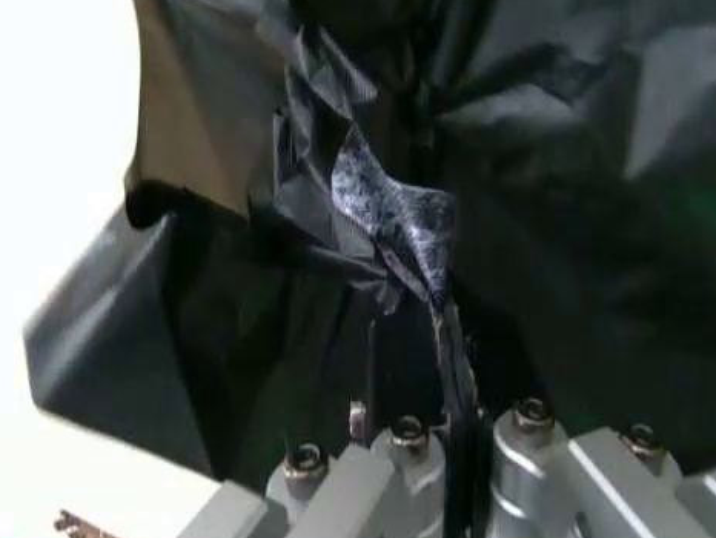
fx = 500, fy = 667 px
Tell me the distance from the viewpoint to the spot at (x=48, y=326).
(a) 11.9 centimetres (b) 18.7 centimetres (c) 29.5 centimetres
(b) 18.7 centimetres
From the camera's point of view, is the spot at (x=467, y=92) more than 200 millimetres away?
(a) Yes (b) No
(b) No
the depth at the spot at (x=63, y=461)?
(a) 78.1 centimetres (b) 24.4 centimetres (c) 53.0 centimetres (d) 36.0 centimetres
(c) 53.0 centimetres
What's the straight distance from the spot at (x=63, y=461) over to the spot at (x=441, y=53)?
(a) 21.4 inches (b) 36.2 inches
(a) 21.4 inches
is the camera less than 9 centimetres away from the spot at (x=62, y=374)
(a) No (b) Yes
(a) No
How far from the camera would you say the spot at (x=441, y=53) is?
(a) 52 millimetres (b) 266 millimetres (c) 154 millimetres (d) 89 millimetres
(c) 154 millimetres
